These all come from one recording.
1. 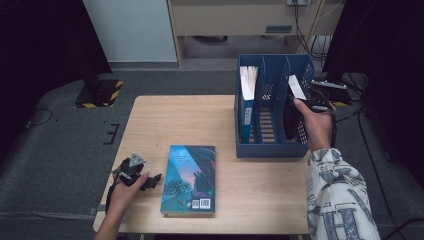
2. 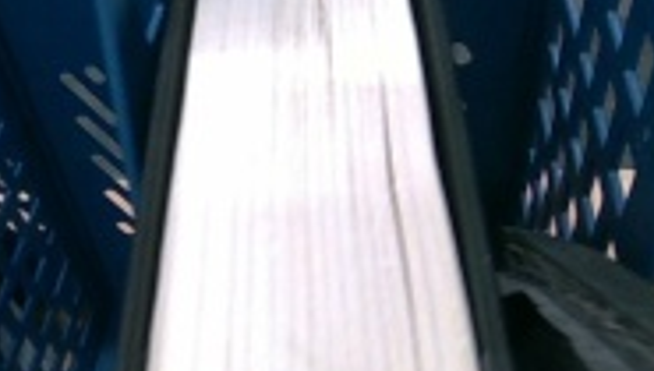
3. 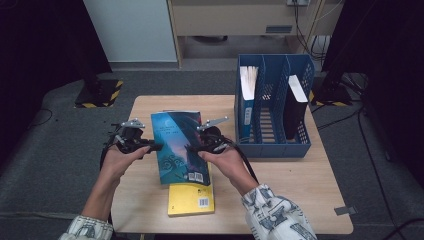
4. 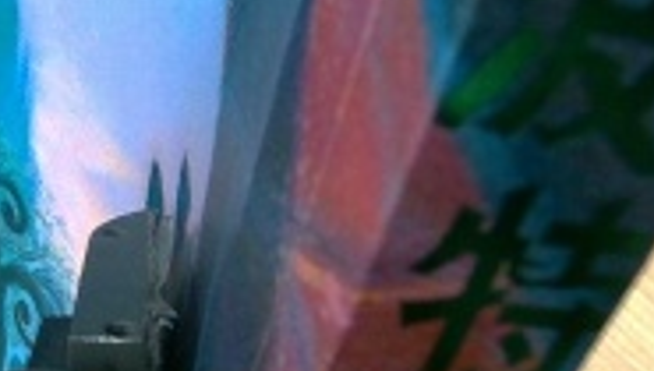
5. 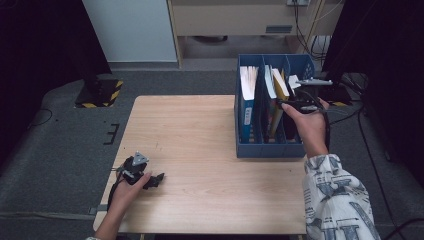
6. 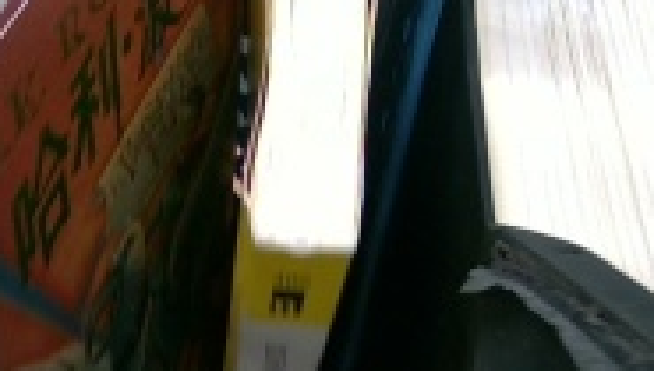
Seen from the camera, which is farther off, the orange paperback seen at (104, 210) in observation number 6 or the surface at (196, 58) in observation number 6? surface at (196, 58) in observation number 6
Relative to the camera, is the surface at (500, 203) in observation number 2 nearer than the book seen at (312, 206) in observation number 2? No.
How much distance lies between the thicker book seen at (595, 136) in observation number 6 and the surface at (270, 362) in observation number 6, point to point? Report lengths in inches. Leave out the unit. 2.8
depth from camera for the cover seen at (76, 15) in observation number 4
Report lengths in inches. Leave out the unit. 5.2
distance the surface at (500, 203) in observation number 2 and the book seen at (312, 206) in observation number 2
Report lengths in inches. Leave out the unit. 7.1
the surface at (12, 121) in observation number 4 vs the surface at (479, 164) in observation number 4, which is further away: surface at (12, 121) in observation number 4
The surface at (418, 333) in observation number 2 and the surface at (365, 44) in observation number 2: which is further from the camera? surface at (365, 44) in observation number 2
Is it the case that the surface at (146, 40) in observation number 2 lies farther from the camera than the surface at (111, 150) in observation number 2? No.
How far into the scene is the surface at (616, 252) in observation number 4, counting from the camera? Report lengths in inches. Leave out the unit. 1.9
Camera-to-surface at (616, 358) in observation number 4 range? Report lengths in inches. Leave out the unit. 9.0
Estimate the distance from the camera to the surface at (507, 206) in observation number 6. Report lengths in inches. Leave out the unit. 5.3
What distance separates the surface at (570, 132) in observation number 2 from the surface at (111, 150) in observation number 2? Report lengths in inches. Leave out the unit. 6.1
